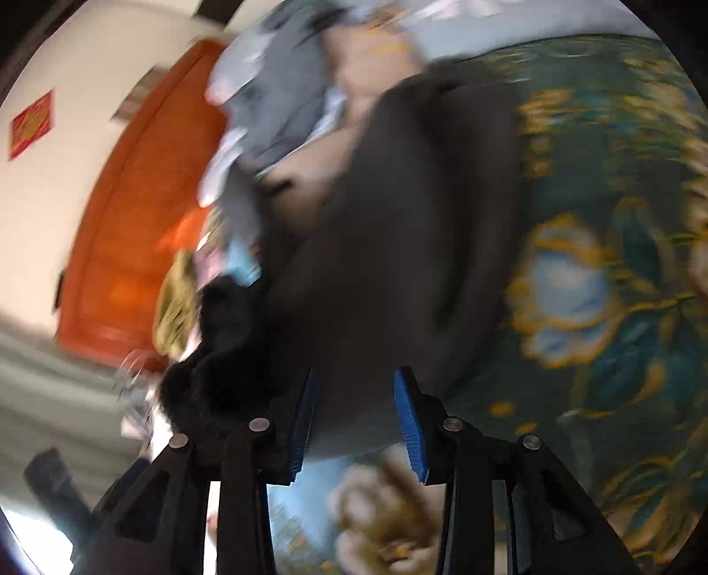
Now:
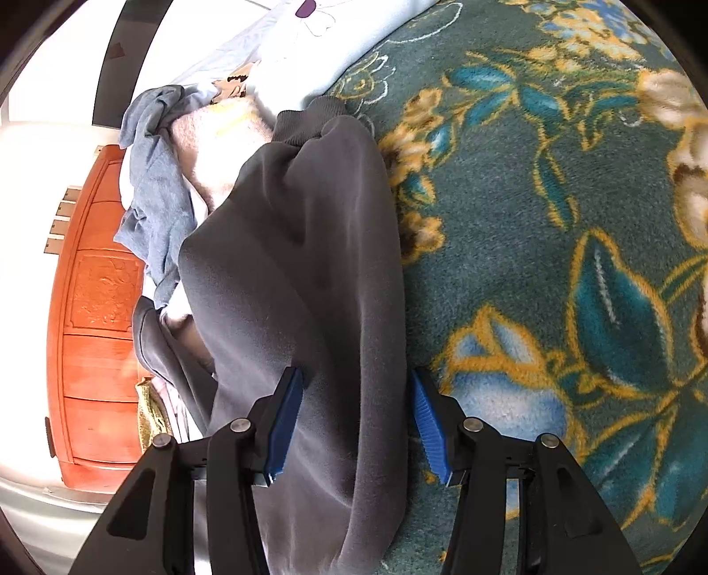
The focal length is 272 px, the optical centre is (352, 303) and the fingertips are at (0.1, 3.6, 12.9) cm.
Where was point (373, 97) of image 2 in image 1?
[511, 78]
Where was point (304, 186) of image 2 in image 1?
[452, 112]
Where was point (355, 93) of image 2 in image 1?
[498, 70]
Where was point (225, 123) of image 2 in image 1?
[382, 45]
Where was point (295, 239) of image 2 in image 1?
[438, 142]
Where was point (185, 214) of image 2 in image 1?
[318, 100]
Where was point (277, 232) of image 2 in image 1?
[422, 134]
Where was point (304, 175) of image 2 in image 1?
[455, 106]
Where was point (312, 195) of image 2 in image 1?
[457, 120]
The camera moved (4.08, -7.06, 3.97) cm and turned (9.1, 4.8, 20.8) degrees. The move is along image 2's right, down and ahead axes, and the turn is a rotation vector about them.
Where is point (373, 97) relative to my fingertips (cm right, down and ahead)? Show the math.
Match in image 1: (511, 78)
Lens distortion: too large to triangulate
Depth ≈ 14.3 cm
Right of the camera ≈ 1.4 cm
Down from the camera ≈ -13.8 cm
Offset = (right, down, depth) - fingertips = (1.4, -13.8, 14.3) - (0.1, 3.6, 12.9) = (1.3, -17.4, 1.4) cm
Would the fingertips close on that exact spot? no
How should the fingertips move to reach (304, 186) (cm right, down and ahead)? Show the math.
Match in image 1: (452, 112)
Lens distortion: too large to triangulate
Depth ≈ 14.5 cm
Right of the camera ≈ -2.8 cm
Down from the camera ≈ -6.8 cm
Offset = (right, down, depth) - fingertips = (-2.8, -6.8, 14.5) - (0.1, 3.6, 12.9) = (-2.9, -10.4, 1.6) cm
Would the fingertips close on that exact spot? no
